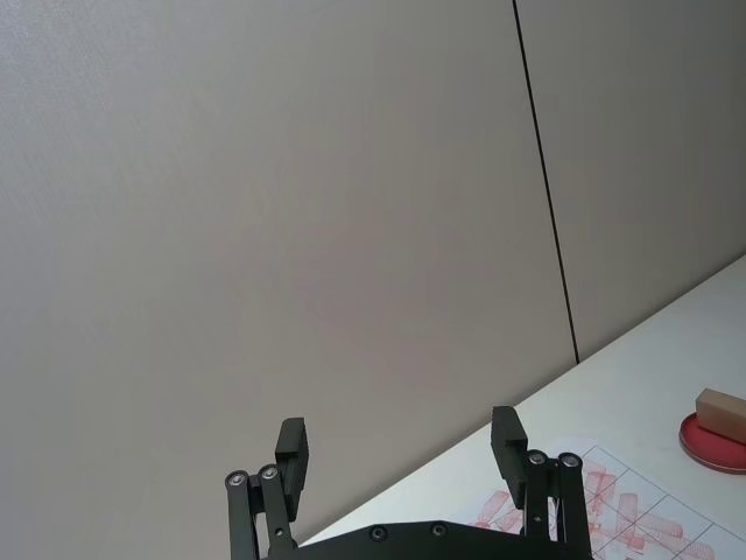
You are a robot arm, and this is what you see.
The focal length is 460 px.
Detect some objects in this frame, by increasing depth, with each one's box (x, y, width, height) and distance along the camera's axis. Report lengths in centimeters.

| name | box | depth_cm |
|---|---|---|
| white paper sheet | [451, 438, 295, 122] | 35.3 |
| brown wooden block | [696, 388, 50, 55] | 37.1 |
| red plate | [680, 413, 66, 61] | 37.5 |

